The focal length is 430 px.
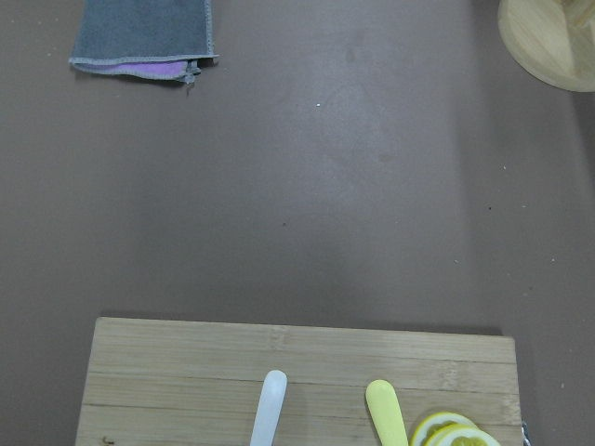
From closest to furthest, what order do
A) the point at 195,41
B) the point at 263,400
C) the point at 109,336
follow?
the point at 263,400 < the point at 109,336 < the point at 195,41

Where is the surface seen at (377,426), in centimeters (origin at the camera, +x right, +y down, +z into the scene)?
(5.7, 14.8, 31.1)

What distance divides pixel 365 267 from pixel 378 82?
0.183 meters

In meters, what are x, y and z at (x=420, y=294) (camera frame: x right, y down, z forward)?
(0.103, 0.061, 0.363)

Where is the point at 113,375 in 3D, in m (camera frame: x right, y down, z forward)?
(-0.139, 0.116, 0.323)

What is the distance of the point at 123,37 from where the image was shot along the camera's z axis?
0.414 metres

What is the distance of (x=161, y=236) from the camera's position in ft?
1.216

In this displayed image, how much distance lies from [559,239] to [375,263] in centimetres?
16.6

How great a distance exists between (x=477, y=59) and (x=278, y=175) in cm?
23.4

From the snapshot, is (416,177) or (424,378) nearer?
(424,378)

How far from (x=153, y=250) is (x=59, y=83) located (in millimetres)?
193

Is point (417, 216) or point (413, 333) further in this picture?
point (417, 216)

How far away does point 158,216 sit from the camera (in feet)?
1.232

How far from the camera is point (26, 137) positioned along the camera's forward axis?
1.287 feet

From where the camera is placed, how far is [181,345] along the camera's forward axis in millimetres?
331

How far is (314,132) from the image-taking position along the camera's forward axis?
40.2 cm

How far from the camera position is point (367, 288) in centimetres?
36.3

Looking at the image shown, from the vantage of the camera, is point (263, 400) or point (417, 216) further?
point (417, 216)

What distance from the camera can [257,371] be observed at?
0.327m

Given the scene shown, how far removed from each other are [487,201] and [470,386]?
162mm

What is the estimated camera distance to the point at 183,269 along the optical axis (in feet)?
1.191

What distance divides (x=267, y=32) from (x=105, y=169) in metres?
0.207

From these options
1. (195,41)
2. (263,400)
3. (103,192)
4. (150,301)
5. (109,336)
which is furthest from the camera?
(195,41)
